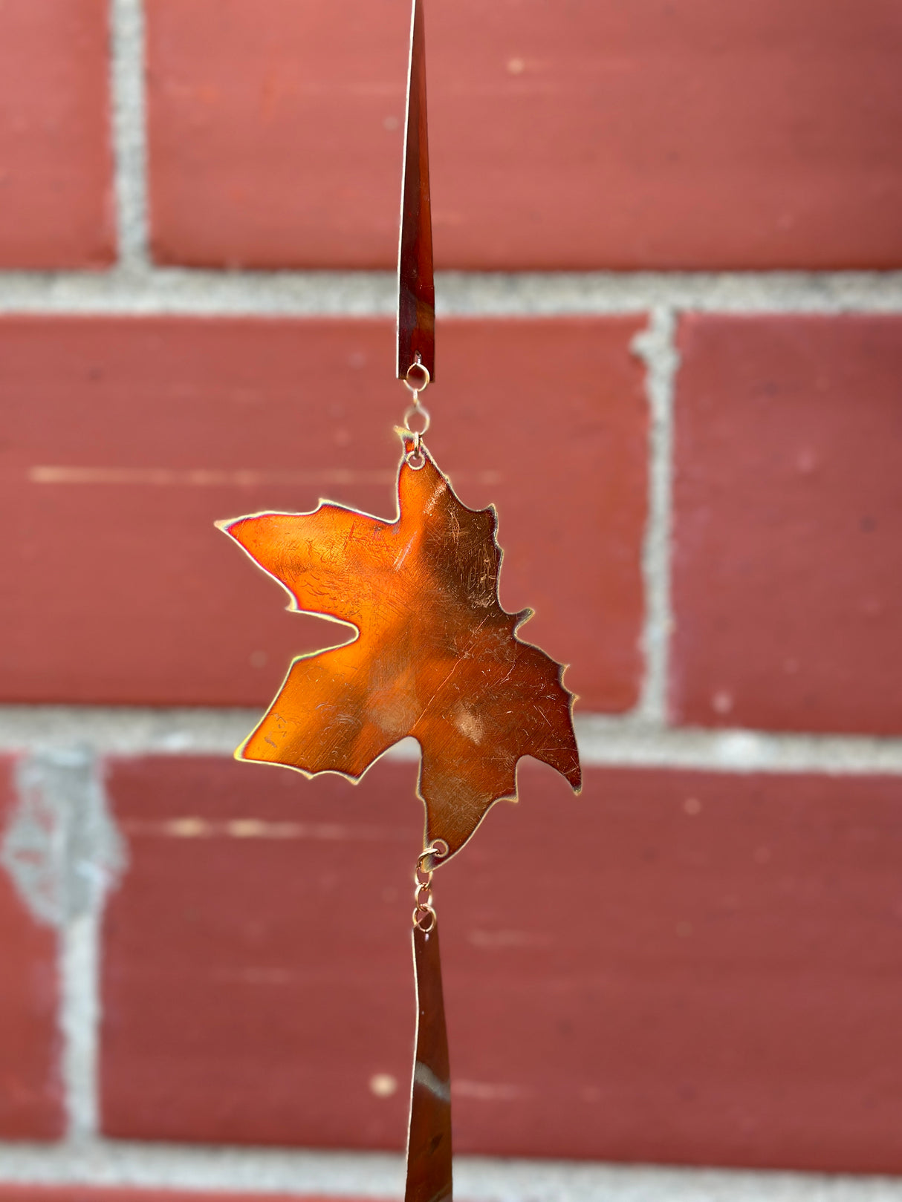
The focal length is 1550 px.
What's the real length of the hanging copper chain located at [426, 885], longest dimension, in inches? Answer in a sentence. In real life, the hanging copper chain located at [426, 885] is about 0.5 in long.
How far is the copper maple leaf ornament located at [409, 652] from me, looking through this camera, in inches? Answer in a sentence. Relative to the camera, the copper maple leaf ornament located at [409, 652] sits at a depth of 8.5 in.
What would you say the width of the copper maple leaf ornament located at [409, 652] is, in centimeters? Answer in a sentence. Edge to edge, the copper maple leaf ornament located at [409, 652] spans 4.8 cm.
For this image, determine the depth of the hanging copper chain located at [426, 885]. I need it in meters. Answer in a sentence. The hanging copper chain located at [426, 885] appears at a camera distance of 0.224 m.
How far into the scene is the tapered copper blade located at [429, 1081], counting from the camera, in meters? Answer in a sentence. The distance between the lens and the tapered copper blade located at [429, 1081] is 0.219 m.
